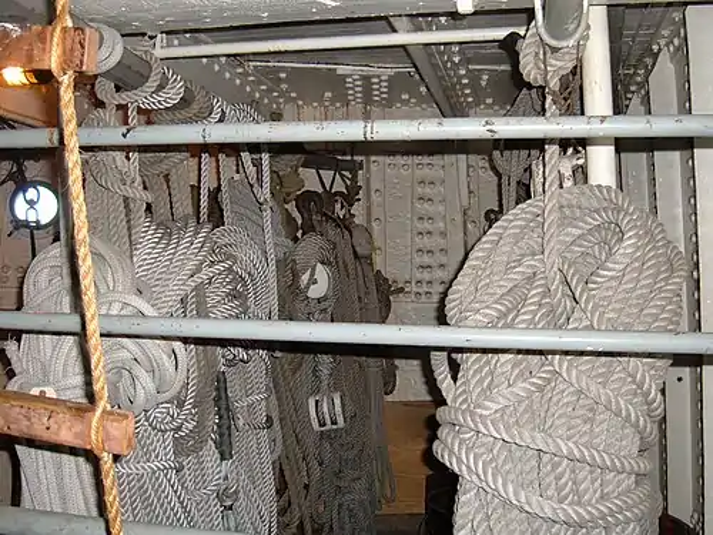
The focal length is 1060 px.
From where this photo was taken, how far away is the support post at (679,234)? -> About 374 cm from the camera.
